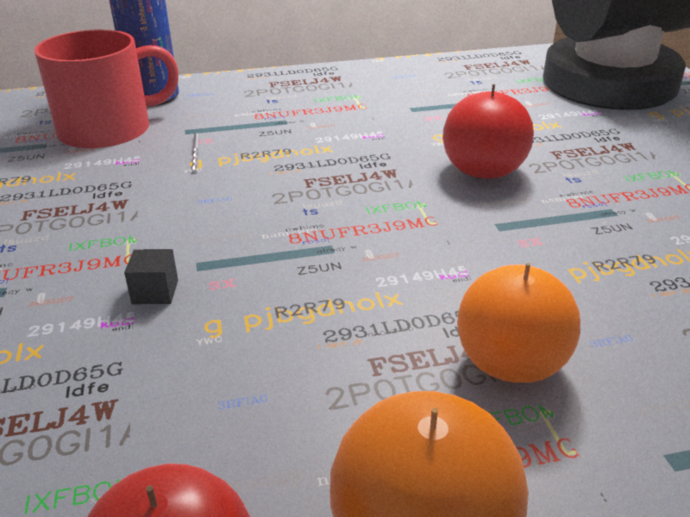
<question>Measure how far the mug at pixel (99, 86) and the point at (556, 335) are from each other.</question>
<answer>45.7cm</answer>
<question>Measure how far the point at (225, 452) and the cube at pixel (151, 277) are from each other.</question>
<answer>13.9cm</answer>
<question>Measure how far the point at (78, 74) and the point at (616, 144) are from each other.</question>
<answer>48.6cm</answer>
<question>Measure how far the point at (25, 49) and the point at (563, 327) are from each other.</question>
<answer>87.0cm</answer>
